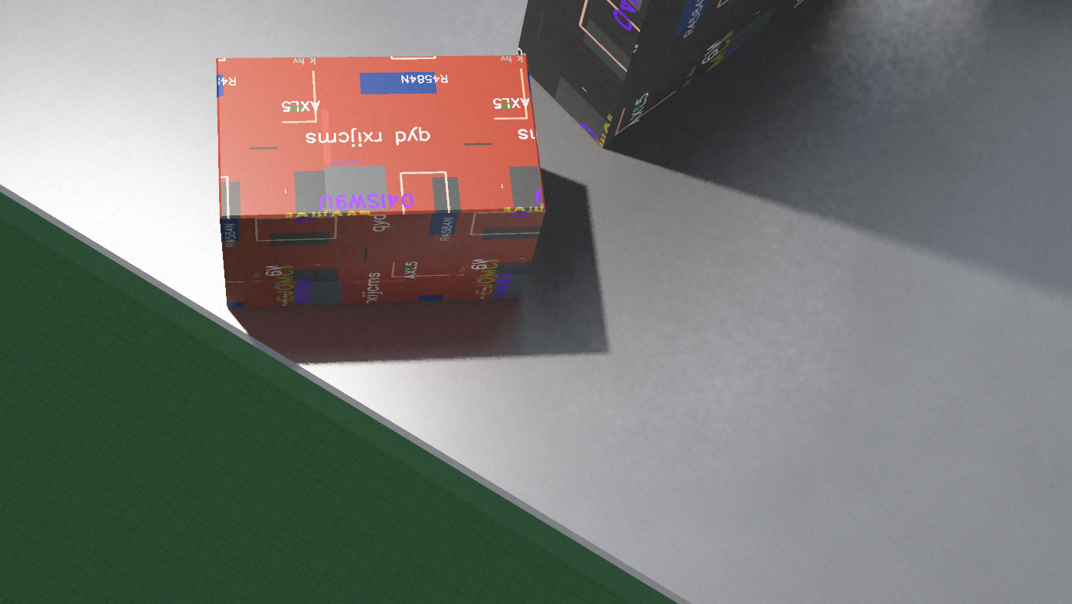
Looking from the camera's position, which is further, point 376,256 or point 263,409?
point 263,409

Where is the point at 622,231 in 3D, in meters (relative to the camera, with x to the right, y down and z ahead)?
(0.036, -0.029, 0.664)

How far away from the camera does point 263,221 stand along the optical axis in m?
0.567

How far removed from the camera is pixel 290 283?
0.612 meters

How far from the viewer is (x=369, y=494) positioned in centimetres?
154.5

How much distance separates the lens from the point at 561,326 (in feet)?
2.103

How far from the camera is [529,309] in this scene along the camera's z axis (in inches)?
25.30

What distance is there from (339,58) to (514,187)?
82mm

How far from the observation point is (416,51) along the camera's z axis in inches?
27.16

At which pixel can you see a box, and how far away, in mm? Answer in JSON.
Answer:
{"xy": [376, 178], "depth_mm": 577}

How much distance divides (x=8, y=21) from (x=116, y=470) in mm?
913

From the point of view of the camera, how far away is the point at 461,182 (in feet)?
1.905

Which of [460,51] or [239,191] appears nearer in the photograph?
[239,191]

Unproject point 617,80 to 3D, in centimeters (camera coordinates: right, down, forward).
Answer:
(3.2, -8.7, 63.9)

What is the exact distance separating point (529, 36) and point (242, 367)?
972 mm

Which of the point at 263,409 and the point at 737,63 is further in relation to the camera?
the point at 263,409

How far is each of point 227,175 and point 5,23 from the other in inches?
6.48

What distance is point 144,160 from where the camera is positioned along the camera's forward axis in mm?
649
